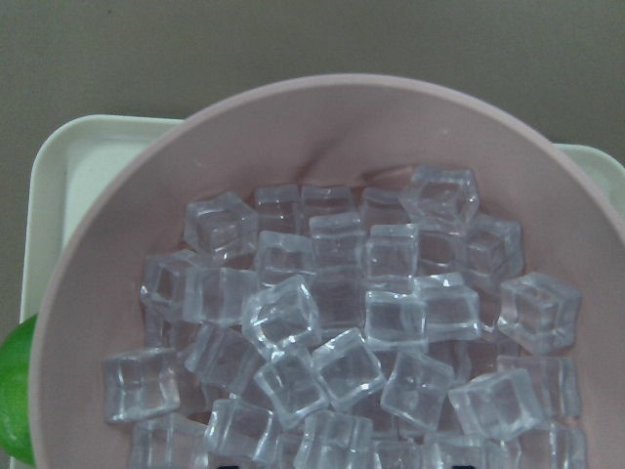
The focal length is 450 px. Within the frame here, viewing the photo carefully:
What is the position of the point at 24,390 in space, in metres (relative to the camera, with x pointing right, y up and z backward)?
(-0.120, -0.064, -0.189)

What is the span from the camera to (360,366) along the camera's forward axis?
0.567 feet

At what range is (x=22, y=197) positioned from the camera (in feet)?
0.79

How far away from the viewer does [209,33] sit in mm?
242

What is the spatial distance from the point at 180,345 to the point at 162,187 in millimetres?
64

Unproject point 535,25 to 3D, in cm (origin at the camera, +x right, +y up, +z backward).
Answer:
(11.9, 11.3, -24.2)

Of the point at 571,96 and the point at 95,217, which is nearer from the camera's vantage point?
the point at 95,217

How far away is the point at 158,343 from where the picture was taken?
18.2 cm

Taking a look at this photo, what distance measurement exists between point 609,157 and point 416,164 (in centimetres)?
11.6

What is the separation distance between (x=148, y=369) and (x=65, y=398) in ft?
0.10

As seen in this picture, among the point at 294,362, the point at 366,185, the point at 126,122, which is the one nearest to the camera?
the point at 294,362

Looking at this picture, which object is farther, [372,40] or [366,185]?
[372,40]

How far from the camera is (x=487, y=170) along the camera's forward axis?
171mm

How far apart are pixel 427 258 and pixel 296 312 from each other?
6.0cm

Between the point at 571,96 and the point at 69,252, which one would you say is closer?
the point at 69,252

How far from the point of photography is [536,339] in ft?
0.57

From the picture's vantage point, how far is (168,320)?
18.0 cm

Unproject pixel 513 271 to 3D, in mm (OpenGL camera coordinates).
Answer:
(81, -14, -183)

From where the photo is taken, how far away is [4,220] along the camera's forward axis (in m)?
0.24

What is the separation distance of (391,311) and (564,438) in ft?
0.25

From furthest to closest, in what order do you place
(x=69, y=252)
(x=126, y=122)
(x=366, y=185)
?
(x=126, y=122) > (x=366, y=185) > (x=69, y=252)

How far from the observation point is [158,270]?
179 mm

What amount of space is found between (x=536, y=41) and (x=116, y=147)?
0.755 feet
